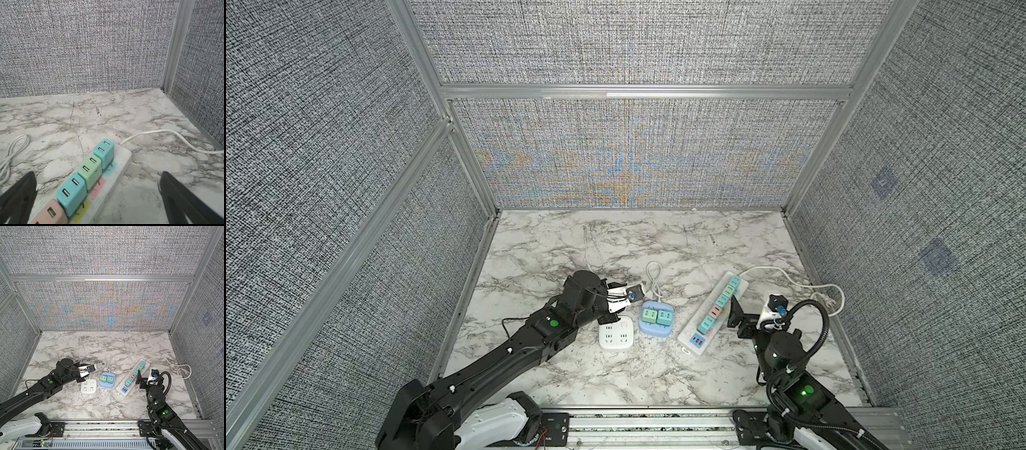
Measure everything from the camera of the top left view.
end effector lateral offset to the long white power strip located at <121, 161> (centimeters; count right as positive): 4.5
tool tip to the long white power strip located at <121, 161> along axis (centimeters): 13.0
